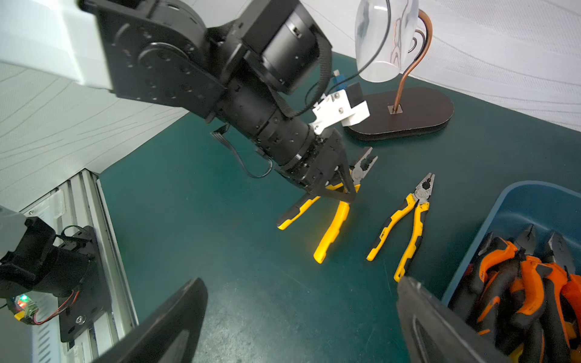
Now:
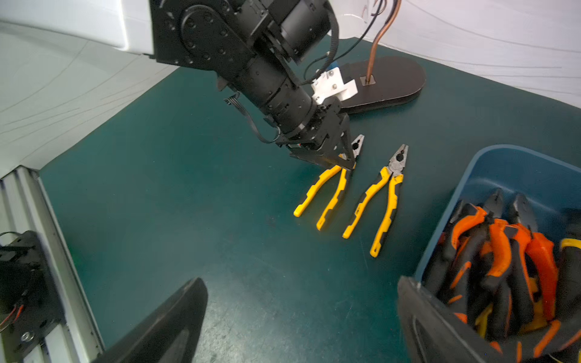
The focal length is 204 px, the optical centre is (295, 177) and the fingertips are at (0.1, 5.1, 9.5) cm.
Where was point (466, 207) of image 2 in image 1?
[495, 240]
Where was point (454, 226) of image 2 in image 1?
[482, 259]
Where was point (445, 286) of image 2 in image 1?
[472, 318]
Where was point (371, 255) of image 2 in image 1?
[394, 280]
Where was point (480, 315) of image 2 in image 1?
[511, 355]
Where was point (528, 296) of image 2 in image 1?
[563, 340]
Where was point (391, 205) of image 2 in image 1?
[416, 232]
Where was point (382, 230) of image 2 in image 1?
[407, 256]
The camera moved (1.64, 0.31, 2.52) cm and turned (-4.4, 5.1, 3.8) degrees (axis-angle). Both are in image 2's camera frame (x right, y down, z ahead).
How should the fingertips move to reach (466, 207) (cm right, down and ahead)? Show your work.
Same point in image 1: (495, 240)
Lens distortion: small
With the camera's turn undone = (495, 240) rotated by (4.4, -5.1, -3.8) degrees = (462, 208)
Disparity in x = 462 - 466 = -4 px, too small to triangulate
Depth by eye ≈ 24.2 cm
Right of the camera ≈ 20.2 cm
Down from the camera ≈ 3.3 cm
Offset = (right, down, depth) - fingertips = (20.2, 3.3, 24.2) - (0.1, 5.1, 9.5) = (20.1, -1.8, 14.7) cm
Between the fingers? no
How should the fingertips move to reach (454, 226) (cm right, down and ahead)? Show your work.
Same point in image 1: (482, 259)
Lens distortion: small
With the camera's turn undone = (482, 259) rotated by (4.4, -5.1, -3.8) degrees = (451, 226)
Disparity in x = 451 - 454 = -3 px, too small to triangulate
Depth by eye ≈ 23.0 cm
Right of the camera ≈ 17.8 cm
Down from the camera ≈ 5.2 cm
Offset = (right, down, depth) - fingertips = (17.8, 5.2, 23.0) - (0.1, 5.1, 9.5) = (17.7, 0.1, 13.5) cm
Between the fingers? no
